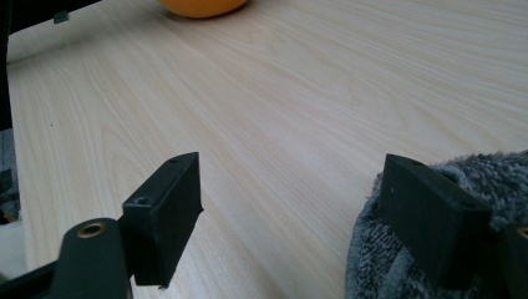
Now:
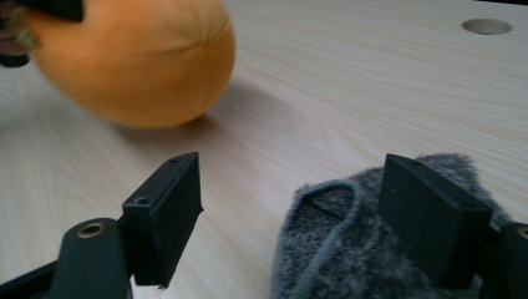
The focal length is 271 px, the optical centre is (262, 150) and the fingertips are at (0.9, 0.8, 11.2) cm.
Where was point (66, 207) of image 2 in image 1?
[115, 169]
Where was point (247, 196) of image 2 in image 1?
[307, 173]
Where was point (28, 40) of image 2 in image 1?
out of view
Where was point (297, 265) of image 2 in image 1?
[376, 262]
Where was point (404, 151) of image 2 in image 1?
[503, 137]
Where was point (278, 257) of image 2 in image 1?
[353, 250]
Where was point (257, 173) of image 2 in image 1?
[319, 149]
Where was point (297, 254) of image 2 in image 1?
[376, 249]
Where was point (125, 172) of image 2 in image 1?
[172, 136]
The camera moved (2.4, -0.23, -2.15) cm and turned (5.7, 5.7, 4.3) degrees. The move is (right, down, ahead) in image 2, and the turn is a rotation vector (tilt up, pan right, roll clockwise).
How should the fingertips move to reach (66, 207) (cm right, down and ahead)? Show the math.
Same point in image 1: (115, 169)
Lens distortion: small, but the parallax is too slight for a reliable depth
Estimated depth ≈ 20.3 cm
Right of the camera ≈ -14.9 cm
Down from the camera ≈ 4.3 cm
From the fingertips = (right, down, depth) - fingertips = (-14.9, 4.3, 20.3) - (0.9, 0.8, 11.2) = (-15.8, 3.5, 9.1) cm
Between the fingers? no
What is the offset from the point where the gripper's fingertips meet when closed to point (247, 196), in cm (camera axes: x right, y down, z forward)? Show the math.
Same point in image 1: (307, 173)
Lens distortion: small
Corrected for the turn = (307, 173) rotated by (-5.7, -5.7, -4.3) degrees = (283, 198)
Shift in x = 283 - 247 = 36 px
Pixels from centre = 283 - 262 = 21 px
Depth = (focal length × move right - pixels from centre × move ahead) / shift = (271 × 2.4 - 21 × (-2.15)) / 36 = (650.4 - (-45.15)) / 36 = 695.55 / 36 = 19.3 cm
Right of the camera = (x - centre x) × depth / focal length = (247 - 262) × 19.3 / 271 = -1.1 cm
Down from the camera = (y - centre y) × depth / focal length = (196 - 150) × 19.3 / 271 = 3.3 cm
From the fingertips = (right, down, depth) - fingertips = (-1.1, 3.3, 19.3) - (0.9, 0.8, 11.2) = (-2.0, 2.5, 8.1) cm
Between the fingers? no
